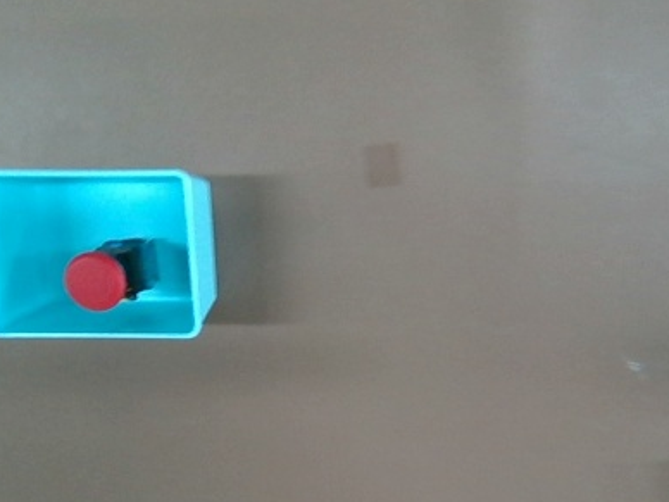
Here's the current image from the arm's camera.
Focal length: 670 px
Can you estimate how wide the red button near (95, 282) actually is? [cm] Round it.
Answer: 4cm.
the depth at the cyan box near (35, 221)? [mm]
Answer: 487mm.
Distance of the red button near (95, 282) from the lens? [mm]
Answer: 428mm.
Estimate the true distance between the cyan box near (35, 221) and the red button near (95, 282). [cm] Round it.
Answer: 10cm.
